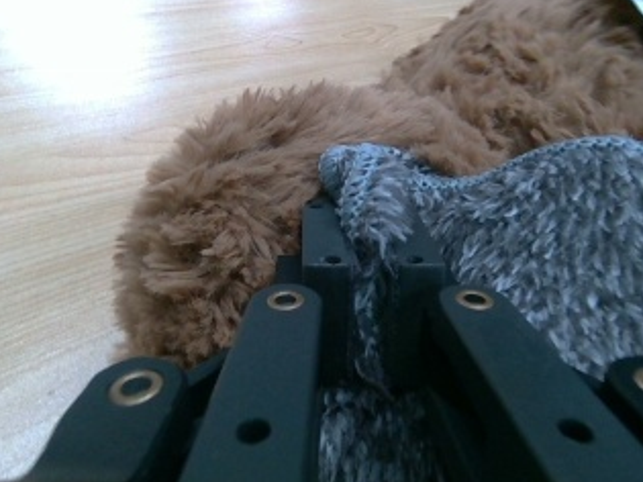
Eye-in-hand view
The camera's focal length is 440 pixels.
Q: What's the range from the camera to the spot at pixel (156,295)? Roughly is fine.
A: about 4 inches
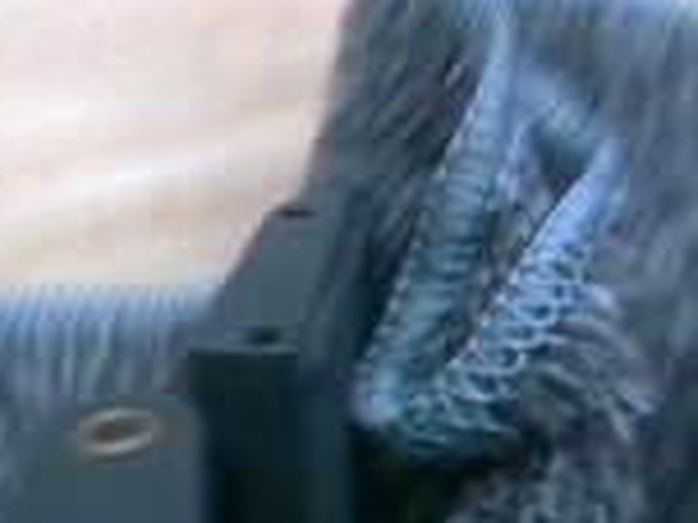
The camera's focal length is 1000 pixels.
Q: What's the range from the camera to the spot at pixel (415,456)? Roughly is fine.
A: about 4 inches
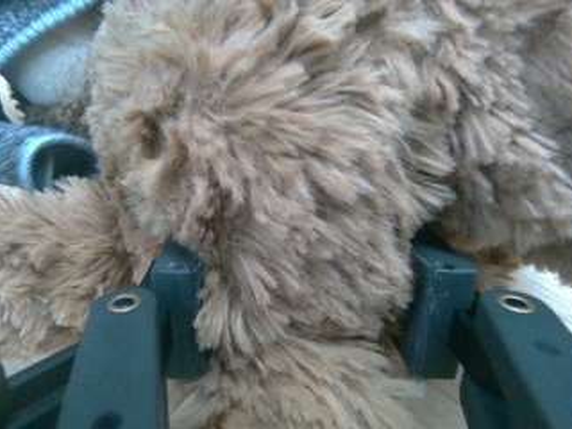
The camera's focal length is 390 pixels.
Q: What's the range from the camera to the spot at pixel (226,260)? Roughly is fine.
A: about 3 inches
